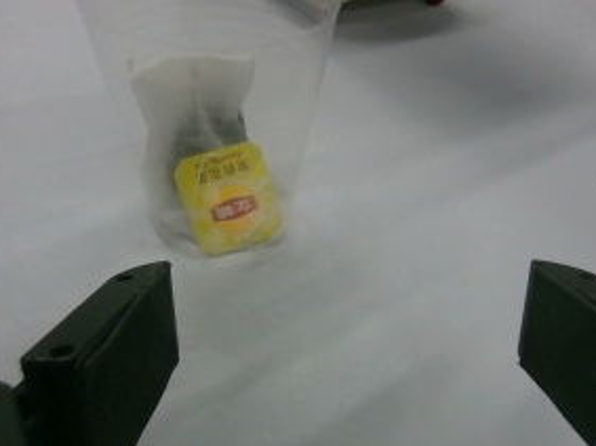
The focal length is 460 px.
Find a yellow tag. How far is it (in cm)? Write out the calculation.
Location: (226, 186)
Edges: (213, 149), (246, 247)
Apparent span = sqrt((246 - 213)^2 + (247 - 149)^2) = 103 px
Physical span: about 3.3 cm
Distance = focal length * physical span / apparent span = 460 * 3.3 / 103 = 14.7 cm
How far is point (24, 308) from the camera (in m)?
0.132
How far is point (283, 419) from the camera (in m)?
0.121
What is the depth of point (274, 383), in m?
0.127
